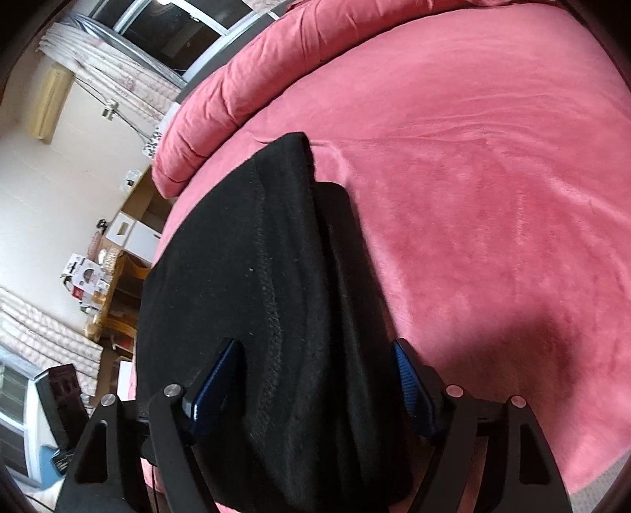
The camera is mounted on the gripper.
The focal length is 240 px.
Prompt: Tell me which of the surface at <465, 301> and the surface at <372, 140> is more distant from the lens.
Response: surface at <372, 140>

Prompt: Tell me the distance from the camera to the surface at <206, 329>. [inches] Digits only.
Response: 5.4

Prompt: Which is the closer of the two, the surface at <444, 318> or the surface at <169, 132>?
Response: surface at <444, 318>

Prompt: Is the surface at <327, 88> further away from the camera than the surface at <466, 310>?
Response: Yes

